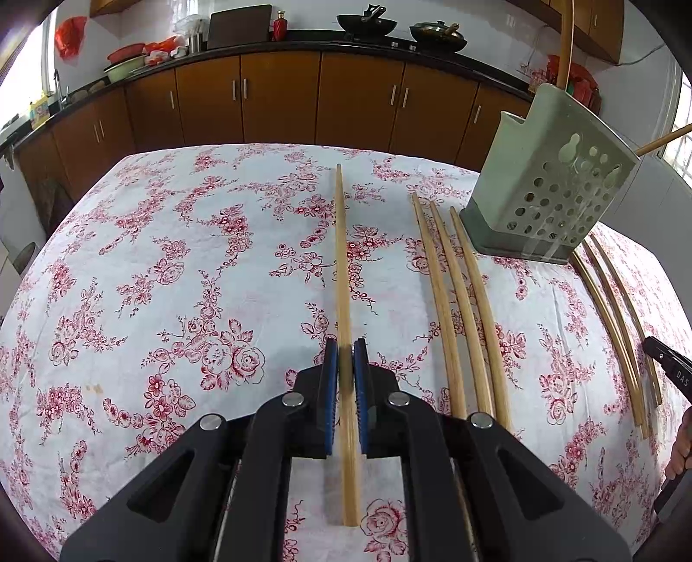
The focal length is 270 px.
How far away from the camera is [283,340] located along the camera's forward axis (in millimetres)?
131

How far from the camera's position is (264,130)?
1.158 m

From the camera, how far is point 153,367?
0.108 meters

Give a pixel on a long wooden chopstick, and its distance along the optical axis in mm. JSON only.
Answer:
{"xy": [342, 259], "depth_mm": 166}

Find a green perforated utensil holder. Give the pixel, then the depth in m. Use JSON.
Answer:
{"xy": [549, 185], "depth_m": 0.140}

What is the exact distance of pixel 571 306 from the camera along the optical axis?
0.169 m

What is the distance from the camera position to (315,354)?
12.9 cm

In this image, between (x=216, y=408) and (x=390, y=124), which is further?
(x=390, y=124)

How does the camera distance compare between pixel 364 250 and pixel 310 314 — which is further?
pixel 364 250

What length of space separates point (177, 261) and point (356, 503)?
175 millimetres

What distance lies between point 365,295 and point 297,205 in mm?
96

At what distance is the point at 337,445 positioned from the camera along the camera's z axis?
0.102 metres

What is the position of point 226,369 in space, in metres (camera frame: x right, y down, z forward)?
(-0.058, 0.044, 0.116)

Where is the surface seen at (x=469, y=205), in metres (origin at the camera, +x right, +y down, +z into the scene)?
(0.109, -0.066, 0.210)

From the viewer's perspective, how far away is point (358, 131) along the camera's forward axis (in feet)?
3.854

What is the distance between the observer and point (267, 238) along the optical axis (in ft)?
0.578

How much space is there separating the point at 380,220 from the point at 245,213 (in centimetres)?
10.4

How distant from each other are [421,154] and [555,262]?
1248mm

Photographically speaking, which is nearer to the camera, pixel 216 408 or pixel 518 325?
pixel 216 408
